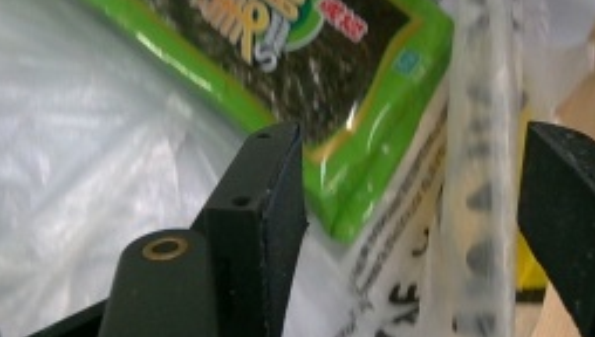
The surface at x=69, y=179 and the surface at x=537, y=328: which one is nearer to the camera? The surface at x=69, y=179
The surface at x=432, y=211 and the surface at x=10, y=108: which one is nearer to the camera? The surface at x=10, y=108
Measure how far the surface at x=350, y=303 and the surface at x=10, y=108 are from each other. 120 millimetres
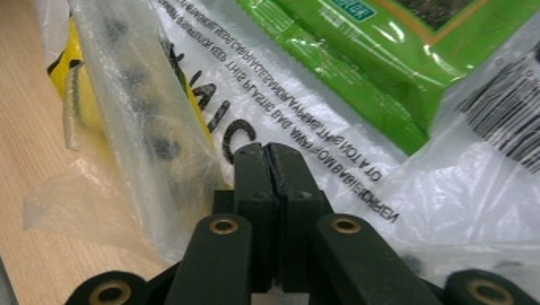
The surface at x=372, y=263 and the surface at x=49, y=241: which one is nearer to the camera? The surface at x=372, y=263
The surface at x=473, y=10 and the surface at x=389, y=266: which one is nearer to the camera? The surface at x=389, y=266
Measure how far the surface at x=372, y=263 and the surface at x=49, y=241 are from each other. 143 millimetres
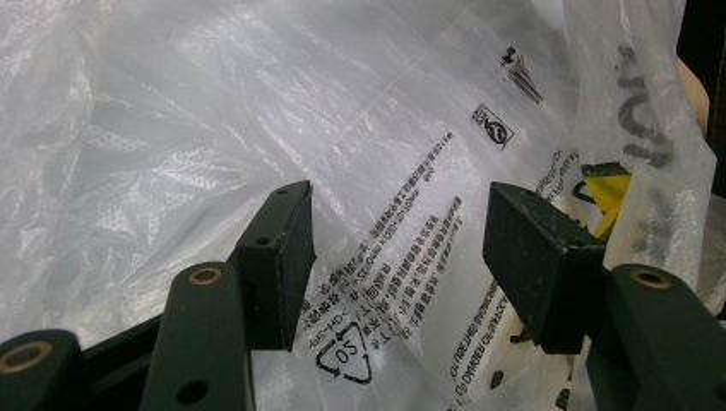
The surface at x=636, y=278 and the surface at x=499, y=144: which one is nearer to the camera? The surface at x=636, y=278
The surface at x=547, y=45 and the surface at x=81, y=242: which one is nearer to the camera? The surface at x=81, y=242
Measure how far the surface at x=499, y=144 and the surface at x=547, y=45 are from each other. 86 millimetres
